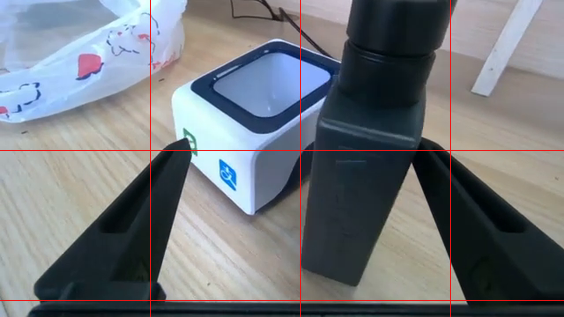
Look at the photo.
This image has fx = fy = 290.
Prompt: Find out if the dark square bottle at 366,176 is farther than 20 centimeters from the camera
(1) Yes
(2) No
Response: 2

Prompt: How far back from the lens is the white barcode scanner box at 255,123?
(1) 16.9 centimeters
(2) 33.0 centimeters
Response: 1

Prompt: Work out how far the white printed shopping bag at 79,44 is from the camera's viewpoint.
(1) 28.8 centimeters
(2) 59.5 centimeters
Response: 1

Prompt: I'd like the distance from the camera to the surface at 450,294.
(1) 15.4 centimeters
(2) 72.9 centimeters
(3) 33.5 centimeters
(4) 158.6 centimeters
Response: 1

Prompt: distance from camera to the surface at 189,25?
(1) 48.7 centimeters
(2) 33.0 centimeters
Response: 1

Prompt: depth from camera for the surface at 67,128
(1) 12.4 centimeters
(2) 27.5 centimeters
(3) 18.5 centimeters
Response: 2

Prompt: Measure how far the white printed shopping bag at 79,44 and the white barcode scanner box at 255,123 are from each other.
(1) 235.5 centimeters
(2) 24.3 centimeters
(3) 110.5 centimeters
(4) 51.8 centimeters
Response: 2

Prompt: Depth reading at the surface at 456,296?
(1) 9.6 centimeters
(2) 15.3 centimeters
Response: 2

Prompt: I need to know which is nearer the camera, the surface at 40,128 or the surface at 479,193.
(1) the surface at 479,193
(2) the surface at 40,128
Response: 1

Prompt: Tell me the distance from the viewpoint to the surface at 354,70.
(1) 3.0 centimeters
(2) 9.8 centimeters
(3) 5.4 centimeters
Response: 2

